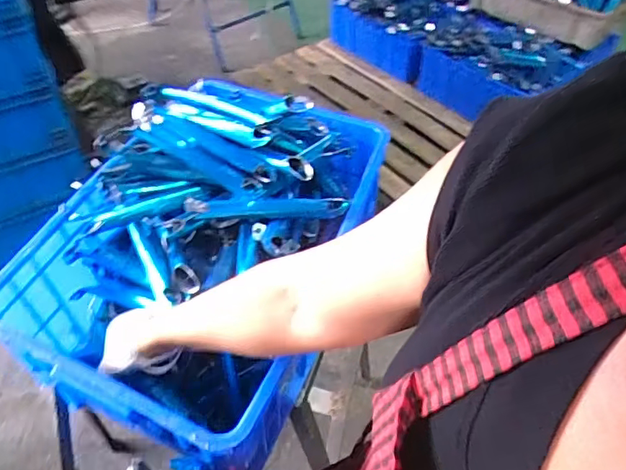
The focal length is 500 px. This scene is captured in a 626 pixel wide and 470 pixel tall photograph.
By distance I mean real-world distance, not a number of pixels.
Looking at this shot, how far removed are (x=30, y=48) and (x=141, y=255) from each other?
767mm

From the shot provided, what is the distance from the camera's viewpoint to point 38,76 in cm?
117.9

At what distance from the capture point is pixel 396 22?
2.016 metres

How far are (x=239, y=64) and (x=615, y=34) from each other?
5.515 ft

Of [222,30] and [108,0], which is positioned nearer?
[222,30]

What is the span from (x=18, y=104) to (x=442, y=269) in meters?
1.256

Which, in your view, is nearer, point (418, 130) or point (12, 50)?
point (12, 50)

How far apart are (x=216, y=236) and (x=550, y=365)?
0.547m

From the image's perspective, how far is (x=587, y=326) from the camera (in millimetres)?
181

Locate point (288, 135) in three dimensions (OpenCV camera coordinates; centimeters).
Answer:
(-3.6, -14.4, 72.7)

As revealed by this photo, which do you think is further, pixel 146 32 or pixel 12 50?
pixel 146 32

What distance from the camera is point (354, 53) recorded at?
2139 millimetres

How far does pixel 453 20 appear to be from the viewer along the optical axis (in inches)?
78.12

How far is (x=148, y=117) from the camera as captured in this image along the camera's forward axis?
69.9cm

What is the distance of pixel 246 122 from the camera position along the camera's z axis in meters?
0.662

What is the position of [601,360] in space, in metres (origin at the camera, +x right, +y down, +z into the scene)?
(0.102, 0.044, 0.175)

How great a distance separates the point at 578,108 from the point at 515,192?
1.61 inches

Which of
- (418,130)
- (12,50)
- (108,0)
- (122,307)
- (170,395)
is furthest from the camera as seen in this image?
(108,0)

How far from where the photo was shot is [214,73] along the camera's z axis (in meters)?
2.526

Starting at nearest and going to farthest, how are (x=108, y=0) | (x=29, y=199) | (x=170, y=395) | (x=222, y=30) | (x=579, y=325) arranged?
(x=579, y=325), (x=170, y=395), (x=29, y=199), (x=222, y=30), (x=108, y=0)

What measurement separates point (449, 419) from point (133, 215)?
0.529 meters

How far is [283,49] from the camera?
9.182ft

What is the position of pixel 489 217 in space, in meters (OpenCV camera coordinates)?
(0.078, -0.008, 0.222)
